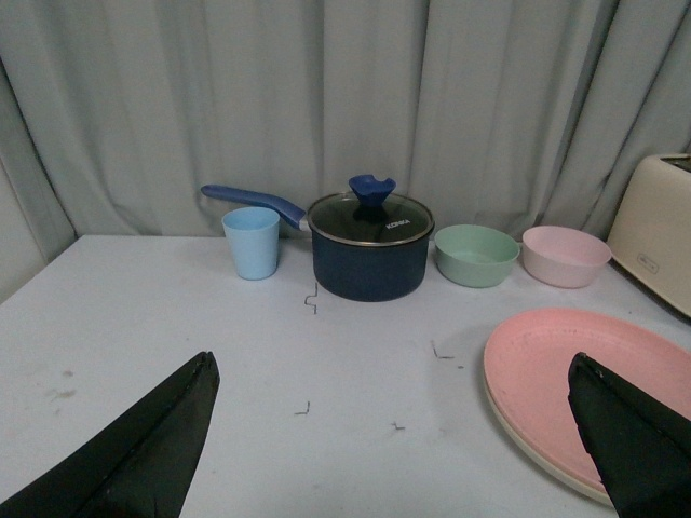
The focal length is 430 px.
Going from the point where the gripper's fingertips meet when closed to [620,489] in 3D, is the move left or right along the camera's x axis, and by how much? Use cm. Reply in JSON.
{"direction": "right", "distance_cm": 4.5}

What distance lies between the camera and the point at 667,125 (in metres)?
0.580

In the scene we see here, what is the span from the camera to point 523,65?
54.3 centimetres

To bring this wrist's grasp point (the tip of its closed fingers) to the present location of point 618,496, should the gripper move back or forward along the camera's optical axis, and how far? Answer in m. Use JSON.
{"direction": "back", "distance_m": 0.017}

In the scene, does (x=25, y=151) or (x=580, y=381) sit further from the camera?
(x=25, y=151)

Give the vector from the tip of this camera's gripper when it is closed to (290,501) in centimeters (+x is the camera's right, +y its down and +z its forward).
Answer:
(-5.1, 16.1, 23.0)

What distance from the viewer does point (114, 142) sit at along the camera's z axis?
604 mm

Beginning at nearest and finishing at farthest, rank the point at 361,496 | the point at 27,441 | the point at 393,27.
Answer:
the point at 361,496 < the point at 27,441 < the point at 393,27

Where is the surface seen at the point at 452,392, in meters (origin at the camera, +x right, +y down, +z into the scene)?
(0.107, 0.126, 0.427)

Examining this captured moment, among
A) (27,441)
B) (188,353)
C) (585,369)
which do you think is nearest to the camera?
(585,369)

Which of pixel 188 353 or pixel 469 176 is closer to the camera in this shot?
pixel 188 353

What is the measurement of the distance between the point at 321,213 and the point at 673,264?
454 millimetres

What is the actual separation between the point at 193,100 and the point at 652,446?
0.610 meters

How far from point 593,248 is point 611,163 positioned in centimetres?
12.5

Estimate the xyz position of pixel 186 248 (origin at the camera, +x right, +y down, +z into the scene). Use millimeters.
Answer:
(-249, -26, 674)

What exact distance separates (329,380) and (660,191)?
49.8cm

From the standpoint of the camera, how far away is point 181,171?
0.617m

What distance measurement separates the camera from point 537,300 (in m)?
0.573

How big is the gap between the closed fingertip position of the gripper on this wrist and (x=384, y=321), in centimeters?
43.5

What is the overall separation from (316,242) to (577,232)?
0.403 m

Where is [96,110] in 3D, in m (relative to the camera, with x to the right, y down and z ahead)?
(-0.336, -0.210, 0.578)

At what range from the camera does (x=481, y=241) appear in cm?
65.7

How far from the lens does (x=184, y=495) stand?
0.086 metres

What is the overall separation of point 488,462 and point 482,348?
0.151m

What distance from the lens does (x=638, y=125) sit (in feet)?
1.926

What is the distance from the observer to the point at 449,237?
25.73 inches

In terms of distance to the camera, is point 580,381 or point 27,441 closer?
point 580,381
